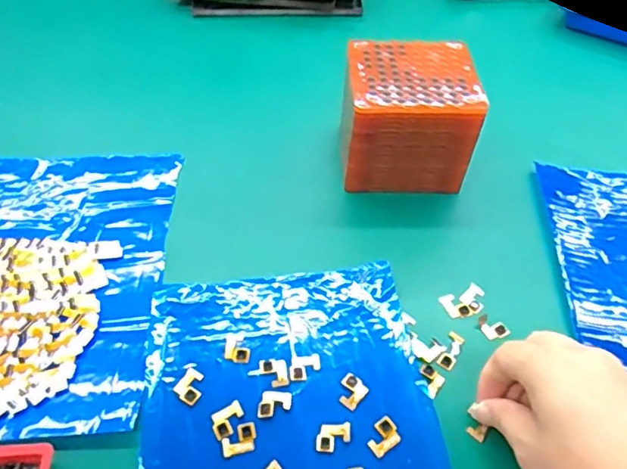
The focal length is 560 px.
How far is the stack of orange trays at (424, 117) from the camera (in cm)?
42.1
